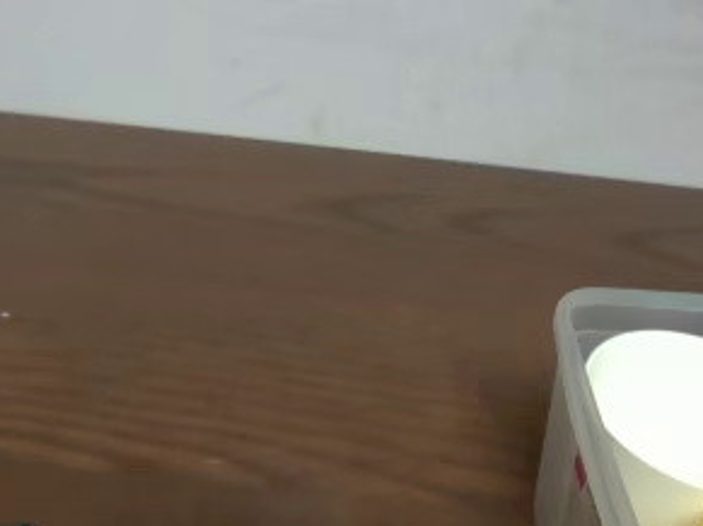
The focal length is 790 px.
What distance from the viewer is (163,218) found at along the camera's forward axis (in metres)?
0.505

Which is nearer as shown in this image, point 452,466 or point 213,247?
point 452,466

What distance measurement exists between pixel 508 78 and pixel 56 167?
323 mm

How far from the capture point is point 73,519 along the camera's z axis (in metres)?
0.302

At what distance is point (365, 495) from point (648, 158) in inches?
15.26

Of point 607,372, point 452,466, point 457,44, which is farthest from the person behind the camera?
point 457,44

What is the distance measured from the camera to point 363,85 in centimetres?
58.1

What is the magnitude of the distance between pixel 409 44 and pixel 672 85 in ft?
0.635

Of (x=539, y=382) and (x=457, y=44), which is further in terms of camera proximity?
(x=457, y=44)

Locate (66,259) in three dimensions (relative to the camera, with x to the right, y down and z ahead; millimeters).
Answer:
(-160, -2, 456)

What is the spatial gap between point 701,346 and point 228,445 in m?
0.197

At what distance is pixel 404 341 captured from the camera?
41.3cm

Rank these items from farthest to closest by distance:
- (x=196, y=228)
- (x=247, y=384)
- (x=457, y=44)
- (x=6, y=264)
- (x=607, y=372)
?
(x=457, y=44), (x=196, y=228), (x=6, y=264), (x=247, y=384), (x=607, y=372)

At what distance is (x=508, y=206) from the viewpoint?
0.554 meters

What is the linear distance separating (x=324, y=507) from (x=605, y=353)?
0.422 ft

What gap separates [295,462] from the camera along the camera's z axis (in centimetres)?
33.5

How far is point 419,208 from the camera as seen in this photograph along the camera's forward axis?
540mm

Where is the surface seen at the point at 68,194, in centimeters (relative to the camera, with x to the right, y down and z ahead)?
(-18.2, -4.4, 52.3)

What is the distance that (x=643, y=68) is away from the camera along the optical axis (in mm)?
552

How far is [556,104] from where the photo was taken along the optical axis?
573 mm

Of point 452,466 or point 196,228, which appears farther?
point 196,228

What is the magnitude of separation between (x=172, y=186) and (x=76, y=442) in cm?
24.2

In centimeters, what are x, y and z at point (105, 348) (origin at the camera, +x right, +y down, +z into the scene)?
(-11.9, 4.2, 39.0)
